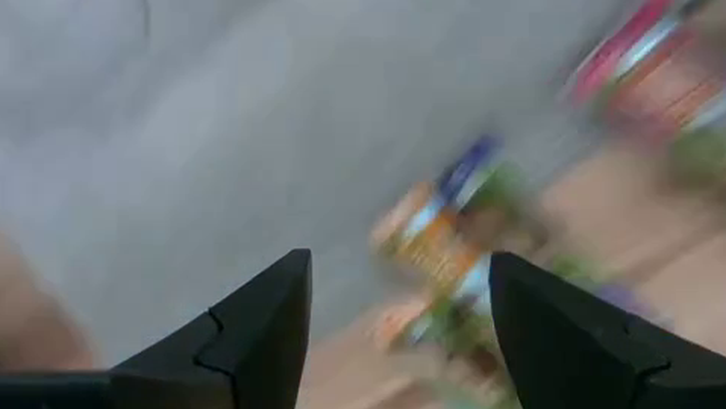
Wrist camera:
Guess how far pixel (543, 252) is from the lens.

It's roughly 222 millimeters from the lens.

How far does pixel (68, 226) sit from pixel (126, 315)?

Close to 62 millimeters.

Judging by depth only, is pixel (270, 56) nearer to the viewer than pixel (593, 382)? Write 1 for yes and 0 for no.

0

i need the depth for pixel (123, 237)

The depth is 282 millimeters.

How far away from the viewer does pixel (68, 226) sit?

It's roughly 287 millimeters from the lens.

